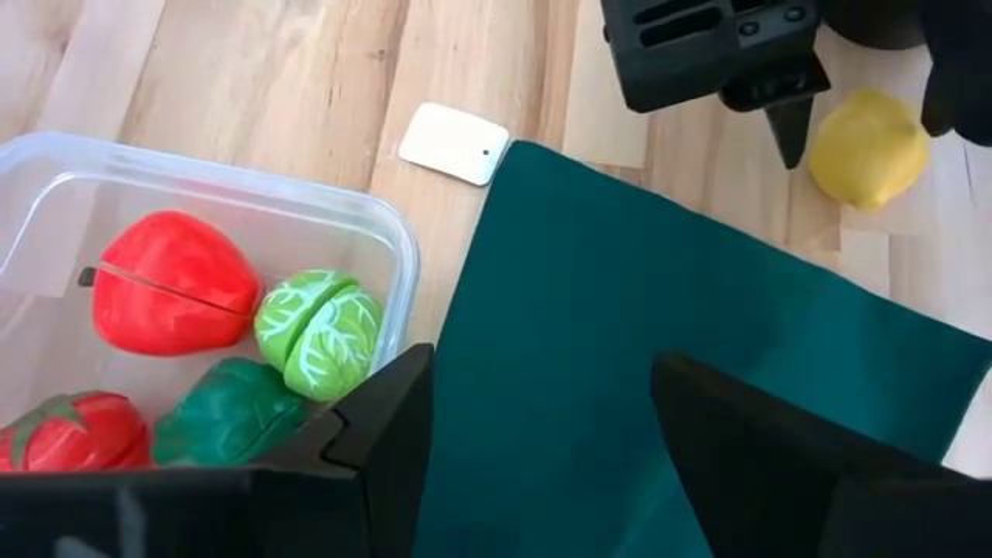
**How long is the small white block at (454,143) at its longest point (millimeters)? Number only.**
50

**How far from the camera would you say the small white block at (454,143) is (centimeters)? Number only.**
25.9

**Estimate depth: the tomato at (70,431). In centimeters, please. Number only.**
18.1

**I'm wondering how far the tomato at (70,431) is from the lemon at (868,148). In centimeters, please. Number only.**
33.9

